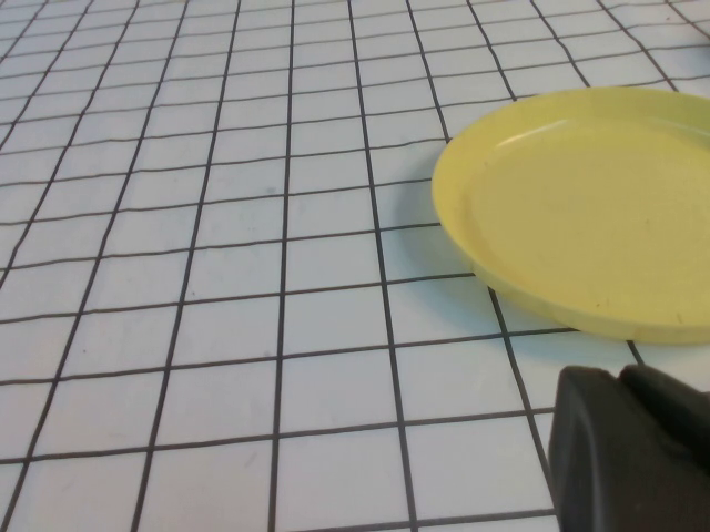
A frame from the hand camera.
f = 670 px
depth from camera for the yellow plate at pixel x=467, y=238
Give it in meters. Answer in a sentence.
I'd say 0.328 meters.
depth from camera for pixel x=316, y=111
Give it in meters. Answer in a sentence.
I'd say 0.447 meters.
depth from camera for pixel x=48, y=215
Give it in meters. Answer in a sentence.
I'd say 0.392 meters.
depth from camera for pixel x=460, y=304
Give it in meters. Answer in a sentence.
I'd say 0.304 meters.
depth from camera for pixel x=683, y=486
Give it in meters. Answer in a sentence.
I'd say 0.078 meters.
